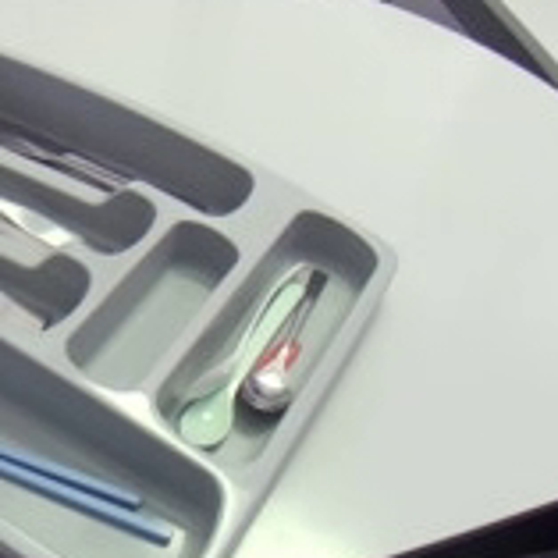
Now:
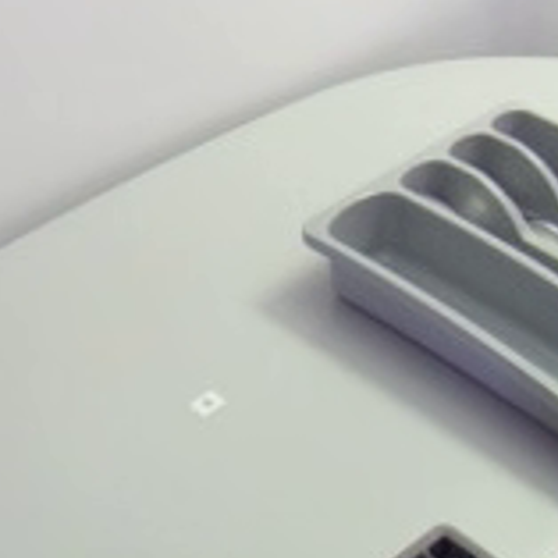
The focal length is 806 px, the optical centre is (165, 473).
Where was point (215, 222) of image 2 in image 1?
out of view
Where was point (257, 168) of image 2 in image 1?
out of view
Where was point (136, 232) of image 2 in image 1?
out of view
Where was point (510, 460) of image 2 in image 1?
out of view
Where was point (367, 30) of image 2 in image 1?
out of view
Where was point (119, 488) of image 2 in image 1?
out of view
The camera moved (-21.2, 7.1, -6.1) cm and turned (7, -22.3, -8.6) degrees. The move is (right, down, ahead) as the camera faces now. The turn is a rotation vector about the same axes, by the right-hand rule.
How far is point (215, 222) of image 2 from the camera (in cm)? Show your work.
In image 1: out of view, so can't triangulate
Estimated depth ≈ 63.9 cm
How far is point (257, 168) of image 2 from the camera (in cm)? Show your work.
In image 1: out of view, so can't triangulate
Estimated depth ≈ 68.0 cm
